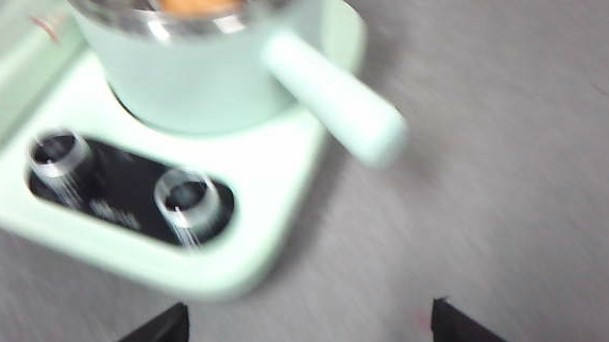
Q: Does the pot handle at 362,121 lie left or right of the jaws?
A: right
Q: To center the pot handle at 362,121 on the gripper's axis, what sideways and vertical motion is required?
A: right: 2.6 centimeters / up: 2.4 centimeters
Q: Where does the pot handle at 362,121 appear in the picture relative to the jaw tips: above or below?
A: above
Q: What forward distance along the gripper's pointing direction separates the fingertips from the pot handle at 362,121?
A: 13.1 centimeters
